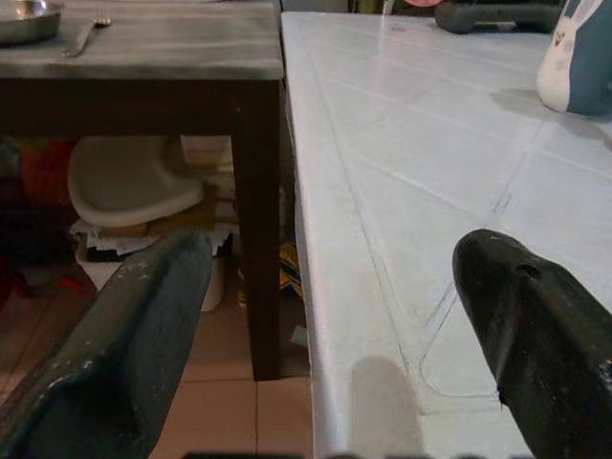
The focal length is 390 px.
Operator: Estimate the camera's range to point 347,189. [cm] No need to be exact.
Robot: 23 centimeters from the camera.
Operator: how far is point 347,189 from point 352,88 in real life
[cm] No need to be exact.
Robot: They're about 18 centimeters apart.
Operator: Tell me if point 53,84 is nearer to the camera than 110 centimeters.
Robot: yes
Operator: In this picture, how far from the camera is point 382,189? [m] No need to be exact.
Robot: Roughly 0.23 meters from the viewpoint.
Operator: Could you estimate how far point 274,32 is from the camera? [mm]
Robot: It's about 543 millimeters away.
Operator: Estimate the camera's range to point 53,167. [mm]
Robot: Roughly 957 millimeters.
